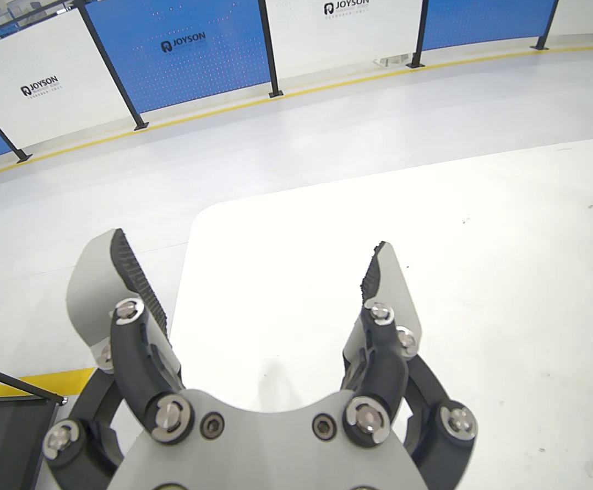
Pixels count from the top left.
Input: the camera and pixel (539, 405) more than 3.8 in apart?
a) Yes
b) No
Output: a
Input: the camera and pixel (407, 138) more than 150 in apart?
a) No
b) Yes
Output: a
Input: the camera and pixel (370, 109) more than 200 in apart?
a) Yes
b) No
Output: b
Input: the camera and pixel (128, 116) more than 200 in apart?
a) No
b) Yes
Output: a
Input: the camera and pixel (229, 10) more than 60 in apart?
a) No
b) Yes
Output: b
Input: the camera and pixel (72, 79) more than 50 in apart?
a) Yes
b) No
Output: a
